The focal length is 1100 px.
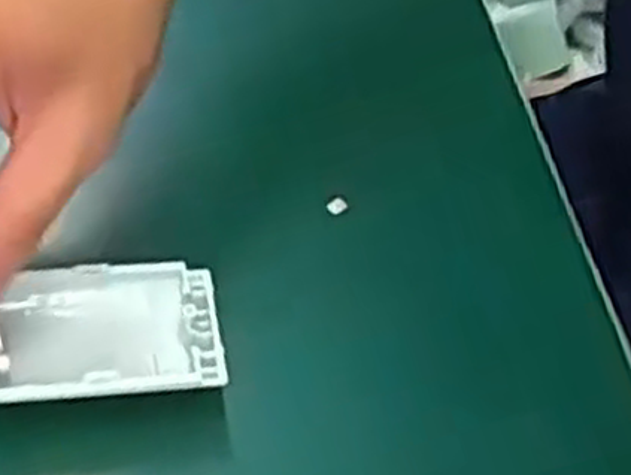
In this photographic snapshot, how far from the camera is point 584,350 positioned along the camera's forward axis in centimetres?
37.1

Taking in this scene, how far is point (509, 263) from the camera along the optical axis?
382 millimetres

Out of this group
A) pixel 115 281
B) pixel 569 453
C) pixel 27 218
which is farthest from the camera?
pixel 569 453

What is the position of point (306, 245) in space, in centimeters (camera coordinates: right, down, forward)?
(-0.3, 0.3, 38.9)

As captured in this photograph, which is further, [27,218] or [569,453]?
[569,453]

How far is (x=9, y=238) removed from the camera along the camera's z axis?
0.284 meters

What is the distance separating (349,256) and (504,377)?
65mm

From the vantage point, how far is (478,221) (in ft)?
1.277

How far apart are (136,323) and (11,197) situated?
0.068m

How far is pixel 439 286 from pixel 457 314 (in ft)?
0.037

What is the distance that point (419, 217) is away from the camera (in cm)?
39.1

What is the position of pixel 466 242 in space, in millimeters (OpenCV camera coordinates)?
(50, 2, 386)

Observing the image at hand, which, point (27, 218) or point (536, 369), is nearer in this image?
point (27, 218)

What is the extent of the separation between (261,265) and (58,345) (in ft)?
0.283

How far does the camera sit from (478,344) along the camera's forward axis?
0.377 meters

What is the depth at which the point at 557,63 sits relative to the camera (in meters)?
1.059

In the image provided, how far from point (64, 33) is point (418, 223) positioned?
0.157 m

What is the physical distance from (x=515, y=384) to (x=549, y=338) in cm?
1.9

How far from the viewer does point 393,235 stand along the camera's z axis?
1.277 feet

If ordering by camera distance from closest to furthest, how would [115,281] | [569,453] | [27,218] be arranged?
[27,218]
[115,281]
[569,453]

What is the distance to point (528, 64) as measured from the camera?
105.0 cm

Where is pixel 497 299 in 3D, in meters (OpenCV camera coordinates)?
(0.060, 0.021, 0.380)

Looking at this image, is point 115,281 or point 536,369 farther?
point 536,369
